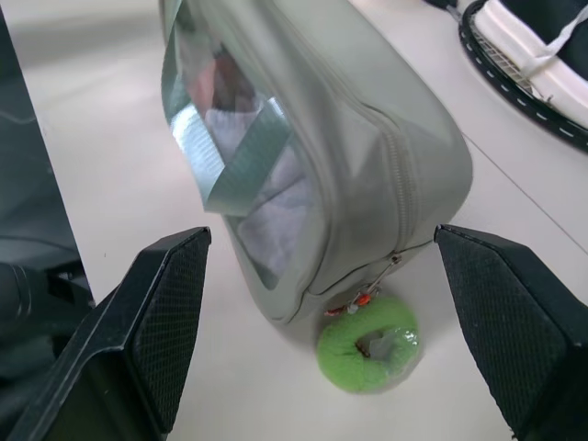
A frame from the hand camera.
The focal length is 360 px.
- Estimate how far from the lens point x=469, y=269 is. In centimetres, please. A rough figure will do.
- 9 centimetres.
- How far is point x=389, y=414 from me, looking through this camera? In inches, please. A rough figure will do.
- 9 inches.
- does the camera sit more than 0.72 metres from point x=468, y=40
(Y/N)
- N.
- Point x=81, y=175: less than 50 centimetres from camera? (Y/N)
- Y.
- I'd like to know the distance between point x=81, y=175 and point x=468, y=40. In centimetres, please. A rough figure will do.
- 49 centimetres.
